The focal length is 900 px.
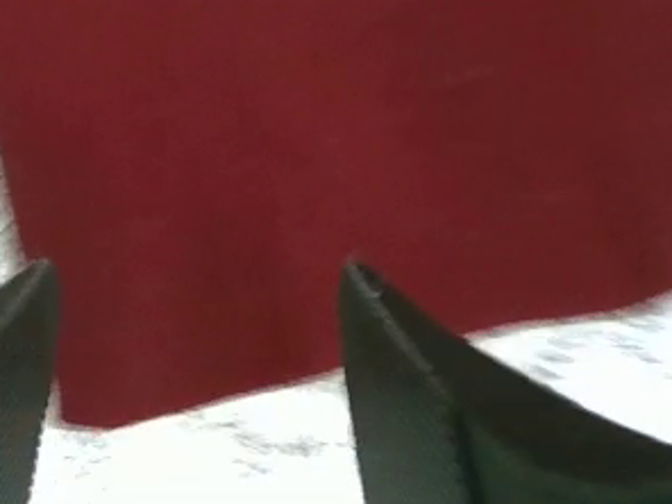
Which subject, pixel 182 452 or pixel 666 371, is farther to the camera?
pixel 666 371

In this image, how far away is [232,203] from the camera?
22.9 cm

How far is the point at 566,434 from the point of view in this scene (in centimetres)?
8.4

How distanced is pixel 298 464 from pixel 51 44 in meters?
0.133

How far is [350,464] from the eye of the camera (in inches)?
10.12

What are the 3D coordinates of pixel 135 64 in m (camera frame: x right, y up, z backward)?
(-0.051, 0.048, -0.222)

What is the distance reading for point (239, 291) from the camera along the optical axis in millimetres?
232

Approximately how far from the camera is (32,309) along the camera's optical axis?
0.416 ft

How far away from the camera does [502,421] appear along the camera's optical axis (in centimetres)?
8.7

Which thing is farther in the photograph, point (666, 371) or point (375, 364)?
point (666, 371)

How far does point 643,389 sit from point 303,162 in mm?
118

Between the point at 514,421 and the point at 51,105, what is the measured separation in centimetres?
17.0

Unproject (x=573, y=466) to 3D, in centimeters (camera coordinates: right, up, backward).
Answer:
(1.8, -1.6, -7.3)

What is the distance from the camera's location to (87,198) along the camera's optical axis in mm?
225

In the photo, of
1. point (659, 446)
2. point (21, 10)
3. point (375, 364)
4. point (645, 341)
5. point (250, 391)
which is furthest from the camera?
point (645, 341)

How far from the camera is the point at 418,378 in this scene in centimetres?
9.9

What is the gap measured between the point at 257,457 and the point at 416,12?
0.128m

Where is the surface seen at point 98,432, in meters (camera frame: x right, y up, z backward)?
(-0.065, -0.050, -0.244)

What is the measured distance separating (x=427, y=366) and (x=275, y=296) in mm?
135

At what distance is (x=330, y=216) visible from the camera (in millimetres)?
234

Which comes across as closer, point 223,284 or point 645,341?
point 223,284

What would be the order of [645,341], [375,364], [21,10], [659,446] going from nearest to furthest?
[659,446]
[375,364]
[21,10]
[645,341]
